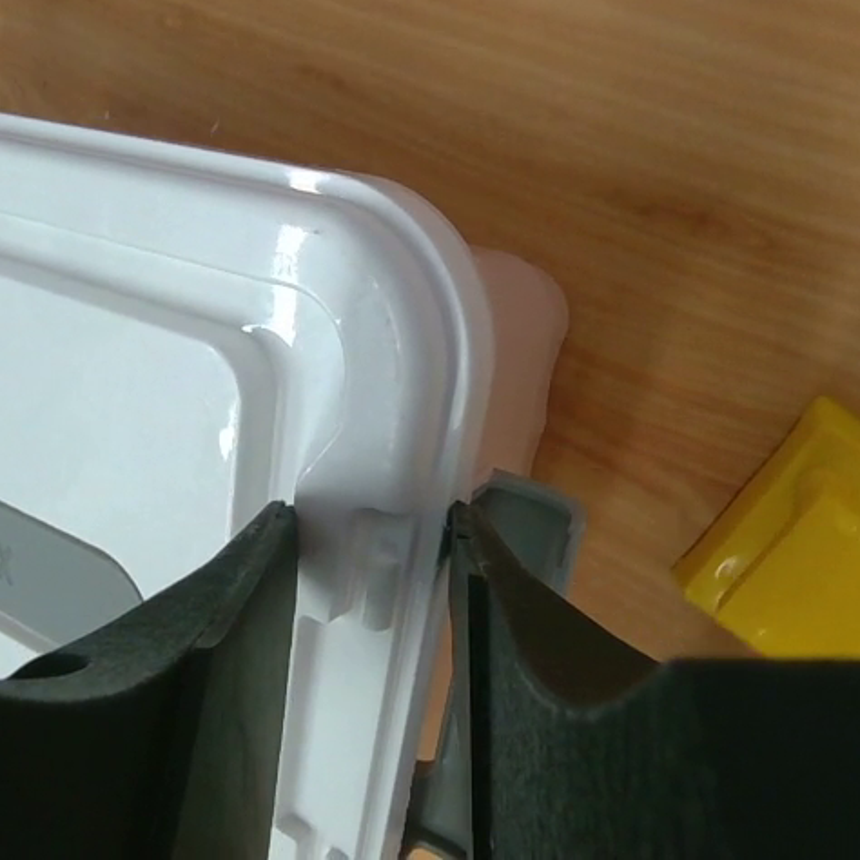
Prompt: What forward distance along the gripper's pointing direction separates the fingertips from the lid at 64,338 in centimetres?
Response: 3.9 cm

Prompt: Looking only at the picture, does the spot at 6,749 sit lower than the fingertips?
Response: yes

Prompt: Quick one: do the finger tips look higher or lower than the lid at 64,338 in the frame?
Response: lower

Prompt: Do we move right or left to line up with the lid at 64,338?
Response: left

